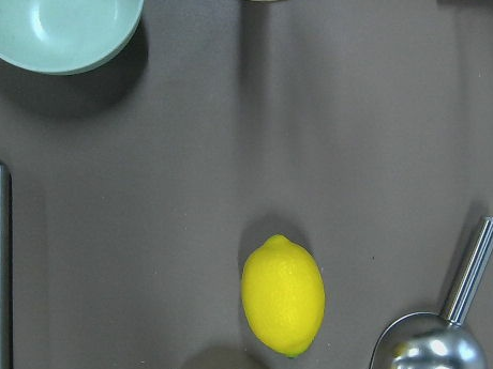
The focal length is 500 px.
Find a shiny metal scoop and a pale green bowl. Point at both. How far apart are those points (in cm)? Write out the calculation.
Shiny metal scoop: at (428, 368), depth ≈ 40.2 cm
Pale green bowl: at (54, 6), depth ≈ 41.1 cm
Offset across the image ≈ 42.8 cm
Depth offset = 41.1 − 40.2 = 0.9 cm
Straight-line distance = √(offset across the image² + depth offset²) = √(42.8² + 0.9²) = 42.8 cm
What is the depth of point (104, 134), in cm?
41.5
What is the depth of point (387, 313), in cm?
42.6
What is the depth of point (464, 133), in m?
0.442
